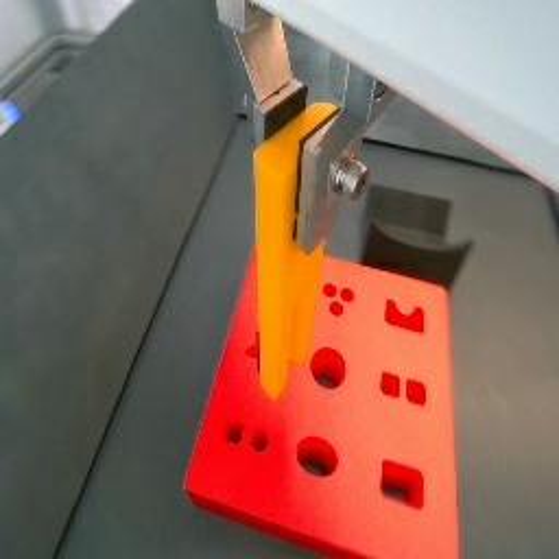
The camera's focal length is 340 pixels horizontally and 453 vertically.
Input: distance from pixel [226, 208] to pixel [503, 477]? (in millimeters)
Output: approximately 427 millimeters
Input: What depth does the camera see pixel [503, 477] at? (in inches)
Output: approximately 14 inches
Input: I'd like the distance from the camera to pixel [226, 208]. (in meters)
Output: approximately 0.53 meters
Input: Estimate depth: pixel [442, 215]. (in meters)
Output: approximately 0.49 meters
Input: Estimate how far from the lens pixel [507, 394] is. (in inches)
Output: approximately 15 inches
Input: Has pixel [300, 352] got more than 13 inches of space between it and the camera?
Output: no
